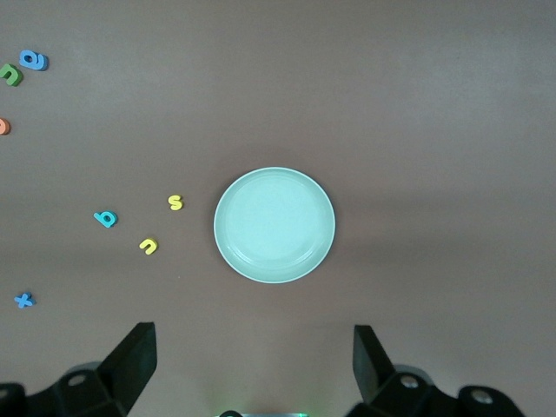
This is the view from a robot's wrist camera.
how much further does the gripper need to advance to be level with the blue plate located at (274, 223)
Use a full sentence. The blue plate located at (274, 223) lies ahead of the gripper tips, along the gripper axis, by 16.1 in.
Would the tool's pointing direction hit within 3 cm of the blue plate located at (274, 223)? Yes.
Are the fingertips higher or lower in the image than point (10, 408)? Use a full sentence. The fingertips are higher in the image.
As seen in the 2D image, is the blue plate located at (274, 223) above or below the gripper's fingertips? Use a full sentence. In the 2D image, the blue plate located at (274, 223) is above the gripper's fingertips.
